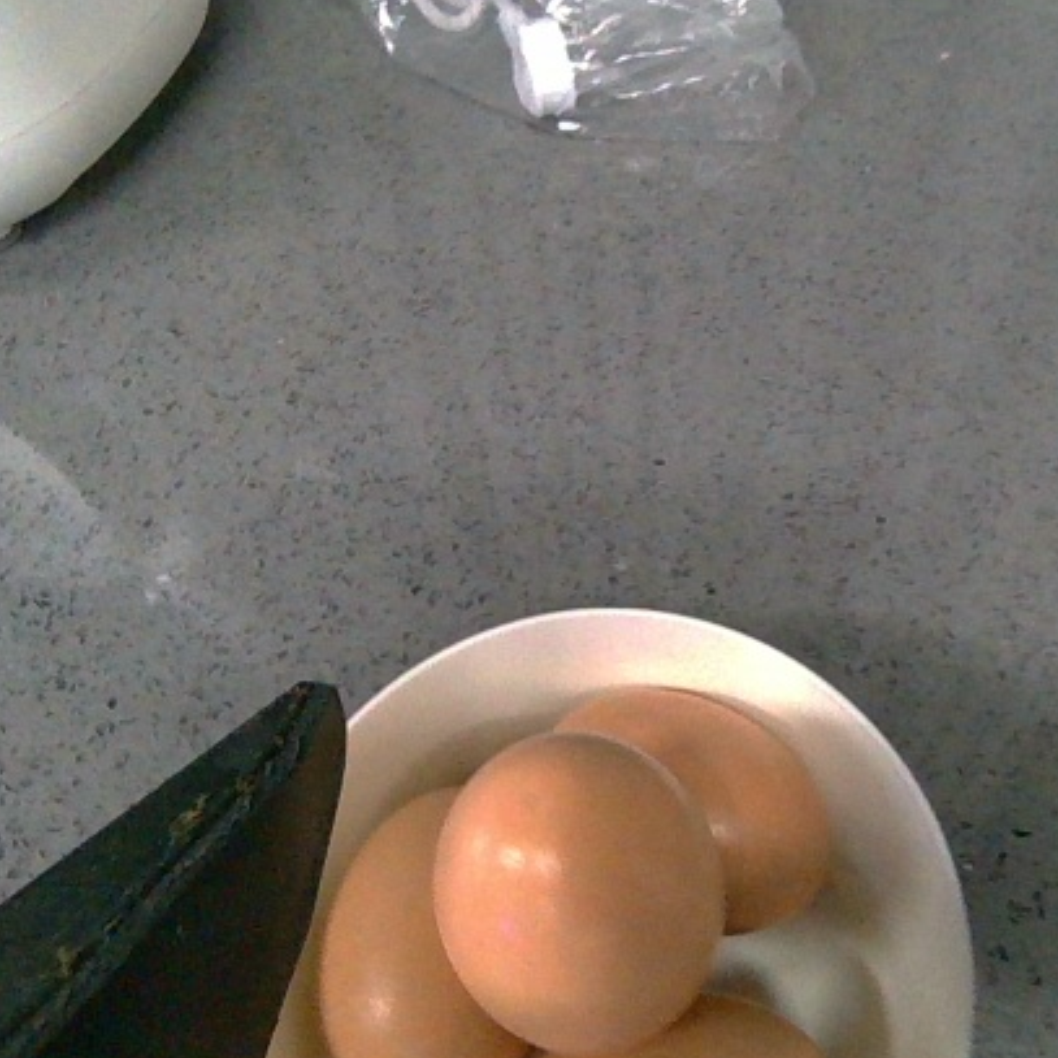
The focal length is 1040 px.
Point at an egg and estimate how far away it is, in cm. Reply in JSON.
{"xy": [575, 861], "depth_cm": 14.0}
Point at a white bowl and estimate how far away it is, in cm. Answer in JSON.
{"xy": [872, 968], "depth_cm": 18.5}
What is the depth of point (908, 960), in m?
0.176
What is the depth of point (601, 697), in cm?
20.1
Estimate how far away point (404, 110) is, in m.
0.396
